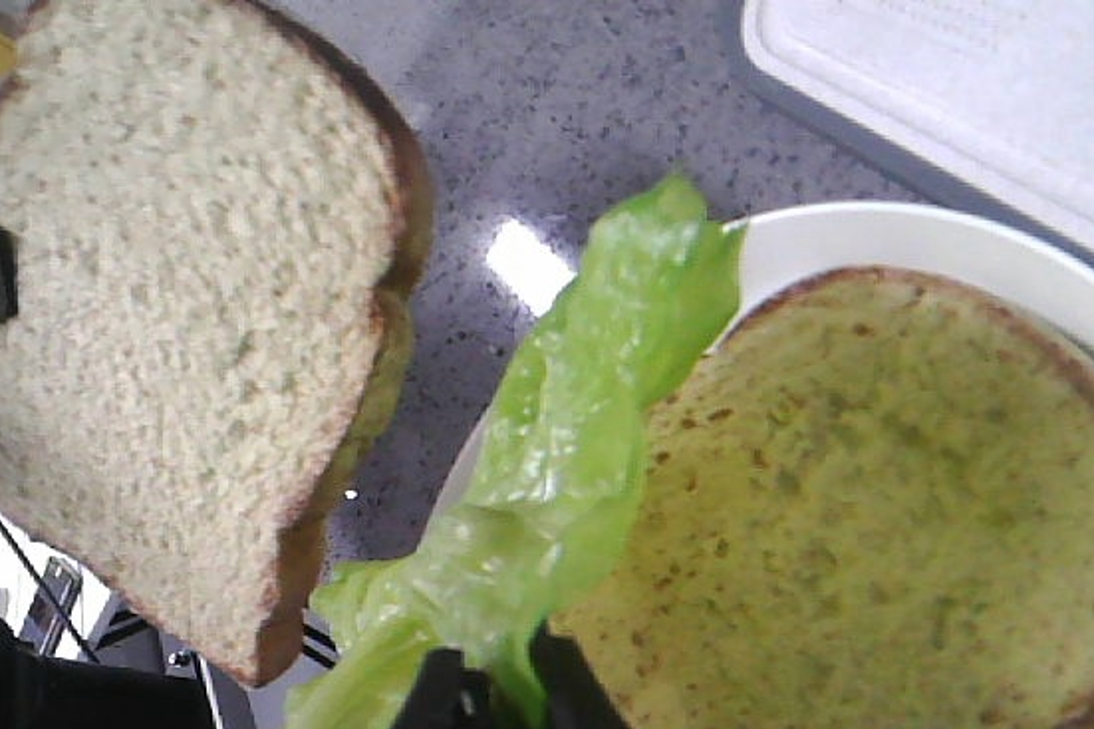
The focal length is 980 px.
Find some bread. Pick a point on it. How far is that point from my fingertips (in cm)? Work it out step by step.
Where the fingertips would meet: at (511, 722), depth ≈ 11.7 cm
Bread: at (207, 187), depth ≈ 20.2 cm
Ahead = object depth - fingertip depth = 20.2 - 11.7 = 8.5 cm
Right of the fingertips ≈ -6.0 cm
Down from the fingertips ≈ -8.7 cm
Total distance = √(ahead² + right² + down²) = √(8.5² + (-6.0)² + (-8.7)²) = 13.6 cm
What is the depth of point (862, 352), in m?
0.177
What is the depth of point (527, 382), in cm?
15.3
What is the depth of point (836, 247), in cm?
20.0
